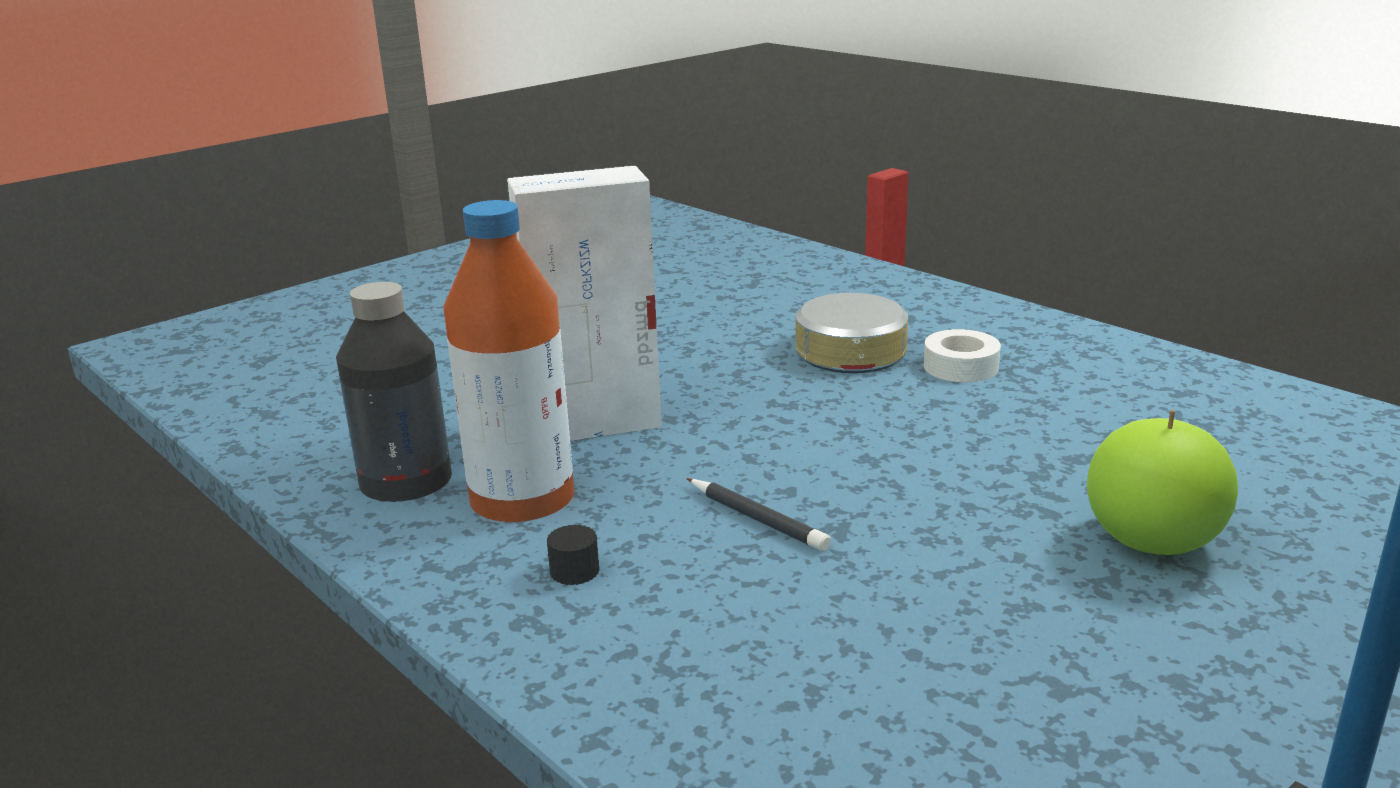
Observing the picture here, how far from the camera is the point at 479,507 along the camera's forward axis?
2.304 feet

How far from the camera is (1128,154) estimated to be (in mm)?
4201

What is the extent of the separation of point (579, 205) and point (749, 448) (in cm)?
19.2

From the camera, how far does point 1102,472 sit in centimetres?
63.1

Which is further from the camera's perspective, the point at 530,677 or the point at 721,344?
the point at 721,344

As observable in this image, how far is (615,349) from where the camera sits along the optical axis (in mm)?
769

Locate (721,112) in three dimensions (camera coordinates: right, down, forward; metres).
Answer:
(0.093, -1.212, 5.054)

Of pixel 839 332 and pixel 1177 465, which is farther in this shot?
pixel 839 332

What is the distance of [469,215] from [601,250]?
11.9cm

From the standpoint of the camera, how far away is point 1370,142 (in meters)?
4.25

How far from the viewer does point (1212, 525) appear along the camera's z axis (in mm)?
612

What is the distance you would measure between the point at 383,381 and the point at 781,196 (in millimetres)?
3261

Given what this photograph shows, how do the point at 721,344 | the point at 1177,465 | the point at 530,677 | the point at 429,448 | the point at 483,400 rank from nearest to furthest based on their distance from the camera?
the point at 530,677 < the point at 1177,465 < the point at 483,400 < the point at 429,448 < the point at 721,344

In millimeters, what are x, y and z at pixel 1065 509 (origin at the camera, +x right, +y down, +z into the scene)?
(215, 68, 690)

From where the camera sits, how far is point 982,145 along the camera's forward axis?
4.39 meters

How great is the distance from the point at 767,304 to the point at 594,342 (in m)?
0.28

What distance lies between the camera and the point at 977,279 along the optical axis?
308.8 cm
